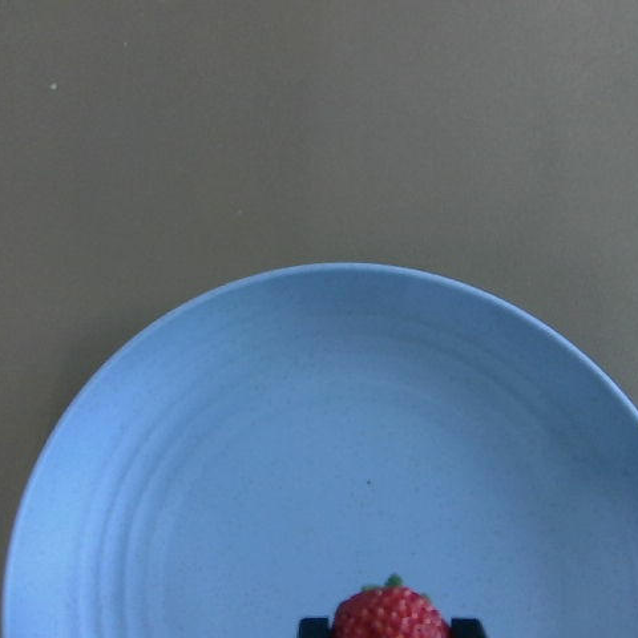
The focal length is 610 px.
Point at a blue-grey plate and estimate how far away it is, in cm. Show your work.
Location: (318, 431)
Edges: (361, 265), (361, 582)
Apparent span = 582 - 265 = 317 px
Actual span ~ 11.3 cm
Distance from the camera = focal length * actual span / apparent span = 610 * 11.3 / 317 = 21.7 cm
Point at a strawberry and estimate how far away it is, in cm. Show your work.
Location: (392, 610)
Edges: (339, 606), (433, 606)
Apparent span = 433 - 339 = 94 px
Actual span ~ 2.2 cm
Distance from the camera = focal length * actual span / apparent span = 610 * 2.2 / 94 = 14.3 cm
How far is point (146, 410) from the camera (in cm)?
22.3
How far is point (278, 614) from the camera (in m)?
0.22
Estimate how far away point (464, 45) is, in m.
0.24
